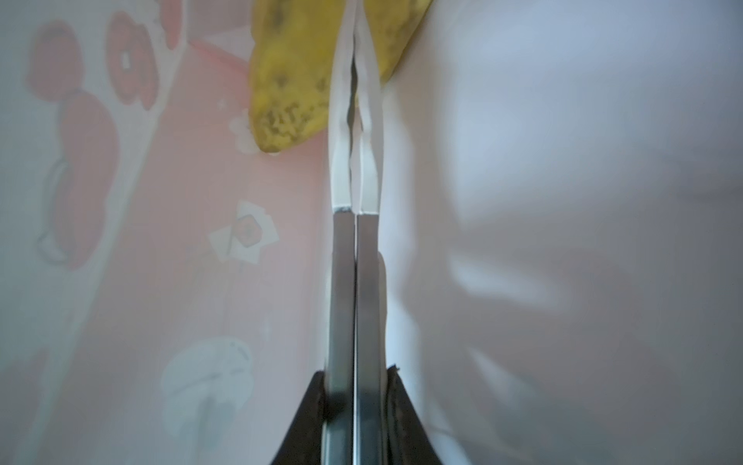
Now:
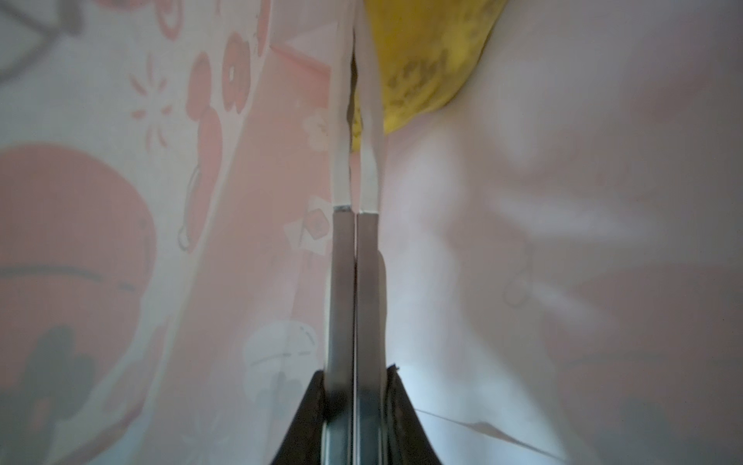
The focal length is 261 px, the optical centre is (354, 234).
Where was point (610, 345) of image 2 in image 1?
[582, 396]
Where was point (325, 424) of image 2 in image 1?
on the gripper
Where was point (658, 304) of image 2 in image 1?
[641, 351]
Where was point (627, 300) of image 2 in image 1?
[603, 342]
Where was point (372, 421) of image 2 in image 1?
on the gripper
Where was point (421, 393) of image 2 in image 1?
hidden
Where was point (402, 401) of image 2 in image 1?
on the gripper
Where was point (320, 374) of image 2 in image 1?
on the gripper
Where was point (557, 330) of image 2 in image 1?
[521, 370]
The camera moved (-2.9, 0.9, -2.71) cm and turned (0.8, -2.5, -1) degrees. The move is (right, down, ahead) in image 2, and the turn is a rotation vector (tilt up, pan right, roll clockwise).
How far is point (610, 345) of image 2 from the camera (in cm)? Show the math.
In image 1: (582, 396)
Lens distortion: small, but non-square pixels can throw off triangulation
Depth by eye: about 10.7 cm
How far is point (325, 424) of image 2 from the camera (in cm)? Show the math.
In image 1: it moves with the camera, so can't triangulate
Depth by eye: about 7.8 cm
